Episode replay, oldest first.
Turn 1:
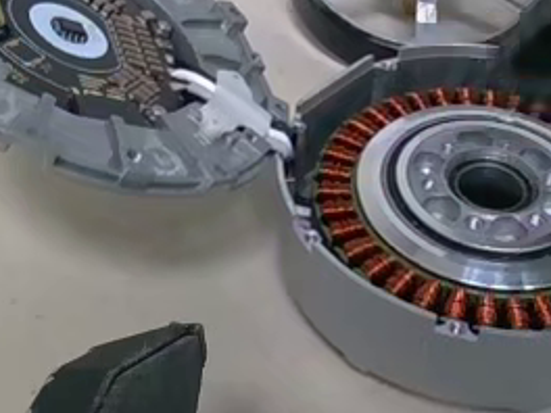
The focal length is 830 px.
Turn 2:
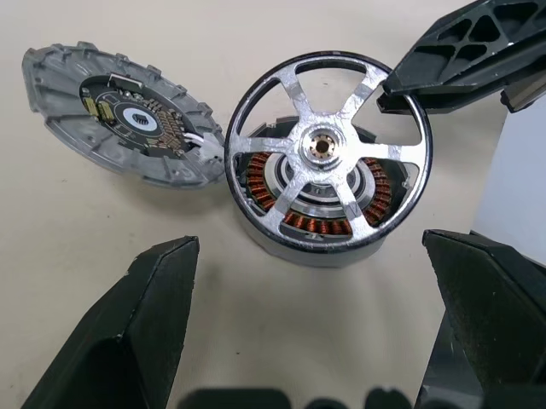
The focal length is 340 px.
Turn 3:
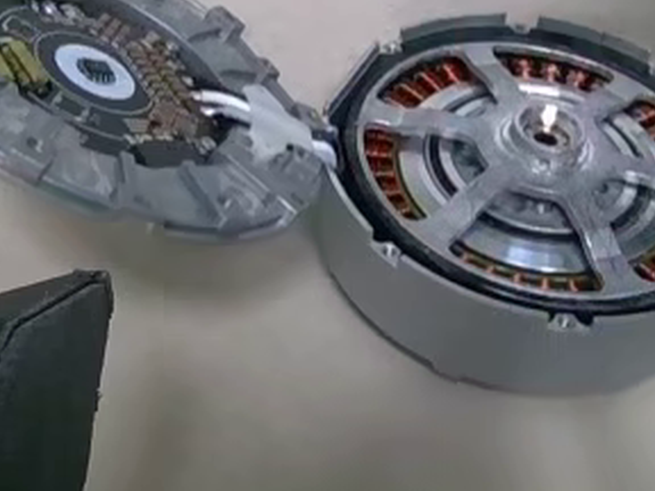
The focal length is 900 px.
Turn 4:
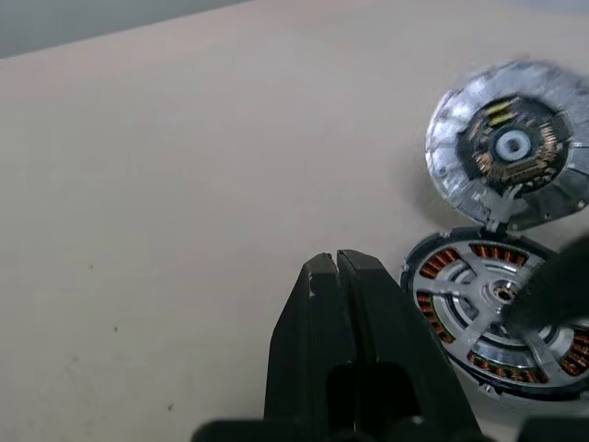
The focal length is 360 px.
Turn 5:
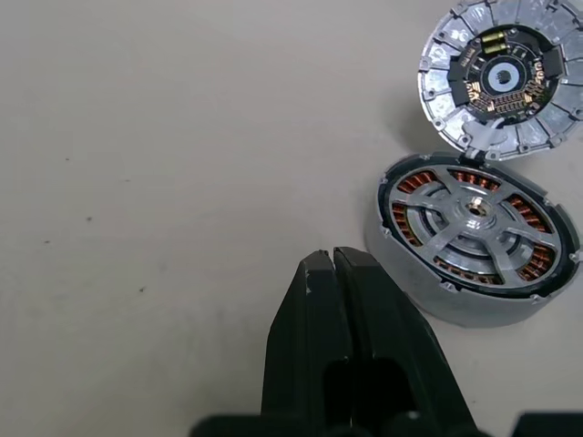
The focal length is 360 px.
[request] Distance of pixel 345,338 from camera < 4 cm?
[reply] No
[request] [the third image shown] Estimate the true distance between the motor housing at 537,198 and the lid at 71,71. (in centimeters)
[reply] Around 8.0 cm
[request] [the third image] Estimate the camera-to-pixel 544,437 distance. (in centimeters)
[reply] Around 15.4 cm
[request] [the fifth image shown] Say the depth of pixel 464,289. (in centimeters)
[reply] Around 14.2 cm
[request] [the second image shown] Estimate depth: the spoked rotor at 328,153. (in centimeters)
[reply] Around 12.2 cm
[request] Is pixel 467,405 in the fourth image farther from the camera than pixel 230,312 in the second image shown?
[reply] No
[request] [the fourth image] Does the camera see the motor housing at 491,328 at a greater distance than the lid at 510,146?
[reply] No
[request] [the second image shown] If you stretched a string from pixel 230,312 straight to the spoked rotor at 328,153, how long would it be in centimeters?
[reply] Around 6.9 cm
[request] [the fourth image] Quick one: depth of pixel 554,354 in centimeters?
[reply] Around 14.0 cm
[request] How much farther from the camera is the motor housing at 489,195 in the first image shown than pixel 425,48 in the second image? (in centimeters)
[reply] 4.9 cm
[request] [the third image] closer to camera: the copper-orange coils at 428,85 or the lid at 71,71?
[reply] The lid
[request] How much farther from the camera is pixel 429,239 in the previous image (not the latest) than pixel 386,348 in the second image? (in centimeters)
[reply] 5.5 cm
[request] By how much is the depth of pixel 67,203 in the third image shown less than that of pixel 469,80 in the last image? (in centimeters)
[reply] 8.4 cm
